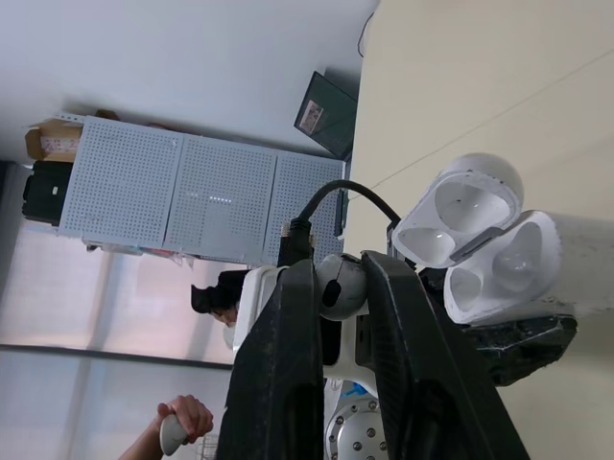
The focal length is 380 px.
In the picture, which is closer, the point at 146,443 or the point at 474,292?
the point at 474,292

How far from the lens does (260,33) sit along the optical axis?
2.799 ft

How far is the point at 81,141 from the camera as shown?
128.6cm

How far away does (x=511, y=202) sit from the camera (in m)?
0.090

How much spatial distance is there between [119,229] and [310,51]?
88.4 cm

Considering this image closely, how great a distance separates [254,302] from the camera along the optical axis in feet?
0.546

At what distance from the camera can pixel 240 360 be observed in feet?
0.216

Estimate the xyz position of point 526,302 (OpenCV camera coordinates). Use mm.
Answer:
(54, 17, 91)

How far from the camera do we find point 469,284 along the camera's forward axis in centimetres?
11.4

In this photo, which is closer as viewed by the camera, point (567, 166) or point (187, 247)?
point (567, 166)

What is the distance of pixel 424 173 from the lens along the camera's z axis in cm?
46.4

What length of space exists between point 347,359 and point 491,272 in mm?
86

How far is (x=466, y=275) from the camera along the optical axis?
115mm

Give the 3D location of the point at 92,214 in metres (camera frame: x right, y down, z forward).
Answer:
(-0.739, -0.067, 1.294)

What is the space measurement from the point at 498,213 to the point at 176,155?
1.366m

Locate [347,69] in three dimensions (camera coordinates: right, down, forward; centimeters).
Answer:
(10.3, -41.1, 93.7)

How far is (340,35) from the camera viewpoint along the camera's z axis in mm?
836

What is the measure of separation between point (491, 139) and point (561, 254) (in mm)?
306

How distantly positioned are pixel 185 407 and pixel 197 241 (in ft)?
2.556

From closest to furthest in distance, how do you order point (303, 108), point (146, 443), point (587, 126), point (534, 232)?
1. point (534, 232)
2. point (587, 126)
3. point (146, 443)
4. point (303, 108)

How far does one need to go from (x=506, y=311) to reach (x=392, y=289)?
0.042 meters

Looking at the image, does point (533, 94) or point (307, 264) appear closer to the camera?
point (307, 264)

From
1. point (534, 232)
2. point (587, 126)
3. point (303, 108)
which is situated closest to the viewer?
point (534, 232)
